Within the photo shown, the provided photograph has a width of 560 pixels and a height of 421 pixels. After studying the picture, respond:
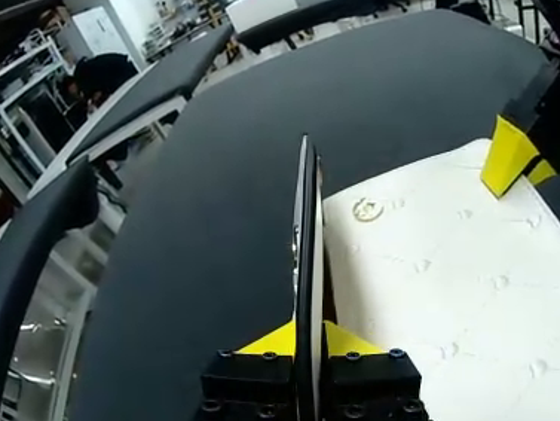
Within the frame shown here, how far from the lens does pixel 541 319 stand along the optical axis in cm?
9.7

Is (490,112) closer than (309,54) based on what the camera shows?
Yes

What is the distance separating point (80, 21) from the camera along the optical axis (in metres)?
3.42

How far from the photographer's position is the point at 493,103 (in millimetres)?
280

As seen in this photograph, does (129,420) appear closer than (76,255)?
Yes

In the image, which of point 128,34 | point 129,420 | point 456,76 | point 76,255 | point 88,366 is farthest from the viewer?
point 128,34

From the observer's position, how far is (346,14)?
1247 mm

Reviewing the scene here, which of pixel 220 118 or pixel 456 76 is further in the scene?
pixel 220 118

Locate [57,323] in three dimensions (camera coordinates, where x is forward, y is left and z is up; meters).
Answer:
(1.452, 1.359, -0.662)

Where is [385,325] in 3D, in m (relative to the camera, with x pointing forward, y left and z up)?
(0.139, -0.050, -0.055)

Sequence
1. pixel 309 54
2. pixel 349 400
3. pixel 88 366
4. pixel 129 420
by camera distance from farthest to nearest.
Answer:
1. pixel 309 54
2. pixel 88 366
3. pixel 129 420
4. pixel 349 400

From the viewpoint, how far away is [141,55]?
4655 millimetres

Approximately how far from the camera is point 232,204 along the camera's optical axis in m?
0.35

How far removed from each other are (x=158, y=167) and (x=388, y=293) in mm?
490

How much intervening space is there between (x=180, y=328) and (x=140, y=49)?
19.046 feet

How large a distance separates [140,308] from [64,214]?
0.77 m

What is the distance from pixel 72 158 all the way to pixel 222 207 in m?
1.26

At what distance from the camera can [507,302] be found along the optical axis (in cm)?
11.1

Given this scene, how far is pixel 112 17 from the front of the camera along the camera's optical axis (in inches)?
162.01

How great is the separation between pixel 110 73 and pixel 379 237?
3.64 meters

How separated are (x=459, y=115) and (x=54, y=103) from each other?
365.3 centimetres

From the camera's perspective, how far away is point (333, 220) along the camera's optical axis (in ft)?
0.64

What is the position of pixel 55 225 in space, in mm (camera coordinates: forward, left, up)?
(786, 692, -43)
